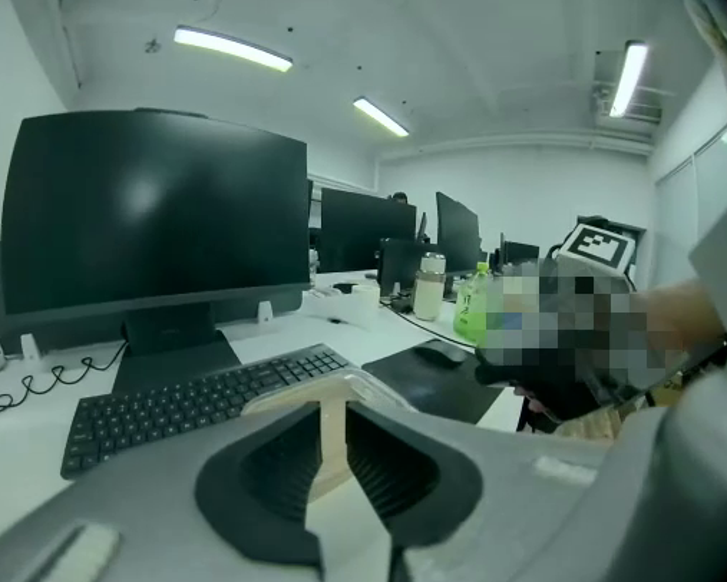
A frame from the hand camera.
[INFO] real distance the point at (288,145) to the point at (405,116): 3.96 m
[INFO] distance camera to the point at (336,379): 0.27 m
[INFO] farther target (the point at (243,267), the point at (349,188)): the point at (349,188)
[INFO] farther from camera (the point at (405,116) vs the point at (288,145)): the point at (405,116)
